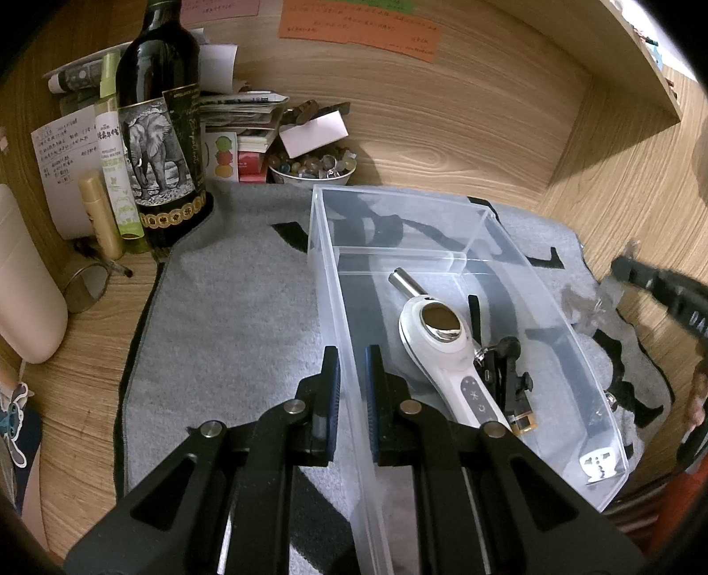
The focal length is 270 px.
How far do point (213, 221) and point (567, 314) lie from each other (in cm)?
40.5

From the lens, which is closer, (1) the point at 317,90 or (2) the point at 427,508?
(2) the point at 427,508

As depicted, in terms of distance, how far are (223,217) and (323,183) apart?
112mm

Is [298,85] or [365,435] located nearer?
[365,435]

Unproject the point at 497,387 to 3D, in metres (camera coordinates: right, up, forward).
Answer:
(0.101, -0.071, 0.164)

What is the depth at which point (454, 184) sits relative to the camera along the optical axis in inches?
16.48

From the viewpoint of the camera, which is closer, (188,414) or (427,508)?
(427,508)

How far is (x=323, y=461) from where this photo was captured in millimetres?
65

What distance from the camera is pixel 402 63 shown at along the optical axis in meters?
0.265

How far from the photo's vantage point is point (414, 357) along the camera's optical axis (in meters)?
0.168

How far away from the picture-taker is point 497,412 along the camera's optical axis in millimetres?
145

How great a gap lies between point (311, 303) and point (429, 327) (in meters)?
0.092

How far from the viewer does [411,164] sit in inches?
15.09

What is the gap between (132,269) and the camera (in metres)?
0.207

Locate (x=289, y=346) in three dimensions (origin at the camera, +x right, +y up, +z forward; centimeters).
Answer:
(-4.5, -4.1, 18.2)

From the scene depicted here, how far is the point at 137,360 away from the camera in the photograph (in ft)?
0.481

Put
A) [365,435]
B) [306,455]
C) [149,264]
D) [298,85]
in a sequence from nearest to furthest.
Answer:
[306,455] → [365,435] → [149,264] → [298,85]

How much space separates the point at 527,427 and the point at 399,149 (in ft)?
1.245

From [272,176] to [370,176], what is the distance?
0.165 m

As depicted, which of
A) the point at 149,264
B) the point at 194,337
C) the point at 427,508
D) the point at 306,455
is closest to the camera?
the point at 427,508

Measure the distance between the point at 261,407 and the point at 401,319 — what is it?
106 millimetres

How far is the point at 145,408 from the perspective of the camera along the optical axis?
12.6cm

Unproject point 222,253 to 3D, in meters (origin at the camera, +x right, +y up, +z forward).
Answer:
(-0.116, 0.029, 0.219)
